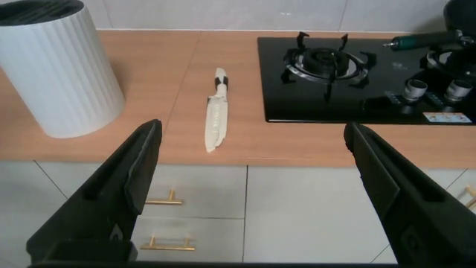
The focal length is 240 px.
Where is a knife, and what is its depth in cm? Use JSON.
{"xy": [217, 104], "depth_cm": 49.2}
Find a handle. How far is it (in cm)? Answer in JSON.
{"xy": [172, 202], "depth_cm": 49.4}
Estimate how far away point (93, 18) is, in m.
0.813
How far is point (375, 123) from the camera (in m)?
0.479
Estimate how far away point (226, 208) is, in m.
0.565
